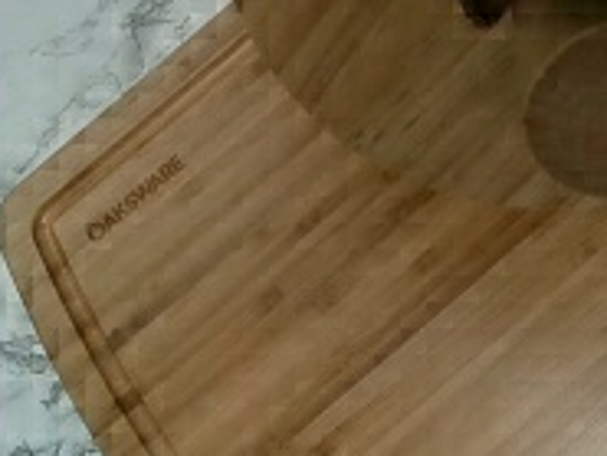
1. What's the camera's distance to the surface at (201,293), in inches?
16.2
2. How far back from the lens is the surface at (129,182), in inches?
16.9
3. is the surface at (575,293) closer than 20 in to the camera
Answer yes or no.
Yes.
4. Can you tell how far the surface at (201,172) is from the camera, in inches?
16.6
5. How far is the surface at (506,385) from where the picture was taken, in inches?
14.7
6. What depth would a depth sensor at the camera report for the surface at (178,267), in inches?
16.4
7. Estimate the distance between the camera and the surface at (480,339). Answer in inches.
14.9
